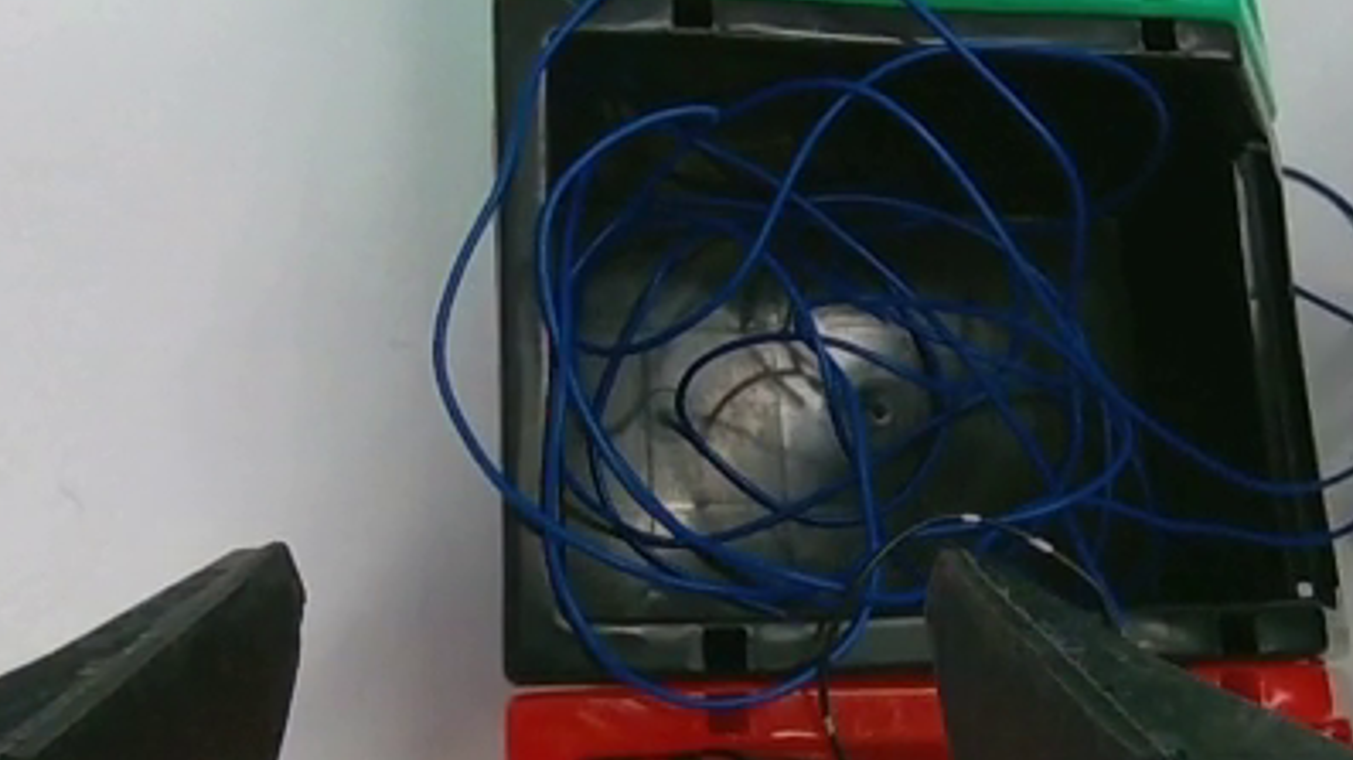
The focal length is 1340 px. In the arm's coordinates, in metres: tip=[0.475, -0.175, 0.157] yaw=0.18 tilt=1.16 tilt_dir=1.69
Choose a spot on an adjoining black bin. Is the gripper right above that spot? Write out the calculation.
Adjoining black bin: at (1187, 291)
Where the gripper would land: (573, 638)
Offset right in the picture: about 0.140 m
Offset up in the picture: about 0.083 m
Picture right, in the arm's axes = (cos(yaw), sin(yaw)) = (cos(0.18), sin(0.18)) = (0.984, 0.179)
Picture up, in the arm's axes = (-sin(yaw), cos(yaw)) = (-0.179, 0.984)
Move = offset right * picture right + offset up * picture up = 0.140 * (0.984, 0.179) + 0.083 * (-0.179, 0.984) = (0.123, 0.107) m
Goal = tip + move = (0.475, -0.175) + (0.123, 0.107) = (0.598, -0.068) m
Distance to move = sqrt(0.123^2 + 0.107^2) = 0.163 m
Lined up (within 0.02 m)? 0.163 >= 0.02, so no
